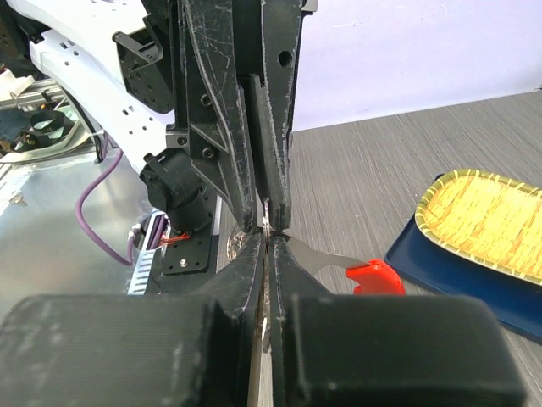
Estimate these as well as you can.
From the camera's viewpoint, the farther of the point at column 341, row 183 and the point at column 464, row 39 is the point at column 464, row 39.
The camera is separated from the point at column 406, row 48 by sixty-six centimetres.
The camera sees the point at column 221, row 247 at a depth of fifty centimetres.
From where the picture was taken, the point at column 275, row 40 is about sixteen centimetres away.
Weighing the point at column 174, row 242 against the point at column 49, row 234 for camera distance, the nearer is the point at column 174, row 242.
